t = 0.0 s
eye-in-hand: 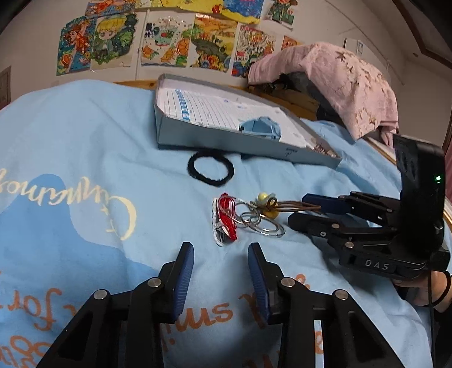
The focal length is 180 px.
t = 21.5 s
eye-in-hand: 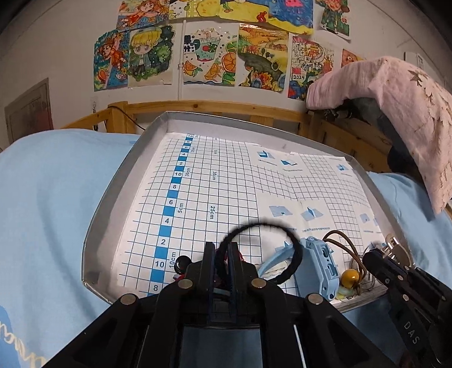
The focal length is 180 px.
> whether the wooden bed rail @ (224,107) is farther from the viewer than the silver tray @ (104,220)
yes
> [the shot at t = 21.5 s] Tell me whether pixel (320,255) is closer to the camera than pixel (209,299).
no
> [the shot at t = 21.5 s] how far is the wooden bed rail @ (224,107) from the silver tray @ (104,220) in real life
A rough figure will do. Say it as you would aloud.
eighty-five centimetres
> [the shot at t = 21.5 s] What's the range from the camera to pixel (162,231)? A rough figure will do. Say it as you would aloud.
fourteen centimetres
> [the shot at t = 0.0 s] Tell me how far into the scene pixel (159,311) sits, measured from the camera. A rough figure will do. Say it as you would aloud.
six centimetres
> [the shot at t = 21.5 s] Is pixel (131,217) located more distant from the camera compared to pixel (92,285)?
yes
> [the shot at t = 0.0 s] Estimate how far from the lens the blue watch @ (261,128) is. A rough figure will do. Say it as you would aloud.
twenty-six centimetres
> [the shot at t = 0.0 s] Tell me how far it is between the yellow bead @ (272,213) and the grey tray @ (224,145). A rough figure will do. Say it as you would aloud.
ten centimetres
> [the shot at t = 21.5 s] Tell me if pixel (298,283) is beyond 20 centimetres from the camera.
no
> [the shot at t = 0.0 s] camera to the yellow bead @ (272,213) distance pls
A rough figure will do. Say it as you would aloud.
eighteen centimetres
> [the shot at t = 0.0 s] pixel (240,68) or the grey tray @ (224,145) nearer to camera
the grey tray @ (224,145)
